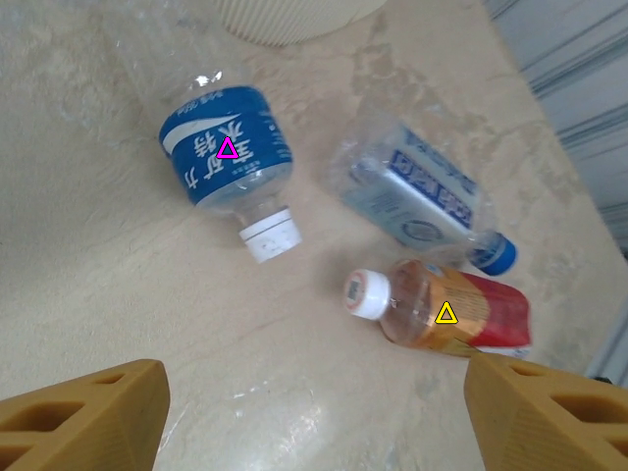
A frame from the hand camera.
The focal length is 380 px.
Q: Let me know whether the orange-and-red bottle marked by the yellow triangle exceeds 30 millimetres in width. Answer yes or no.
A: Yes
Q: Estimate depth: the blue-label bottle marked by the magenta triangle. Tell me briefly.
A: Maybe 189 millimetres.
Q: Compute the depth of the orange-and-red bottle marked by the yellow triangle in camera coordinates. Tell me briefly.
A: Approximately 236 millimetres.
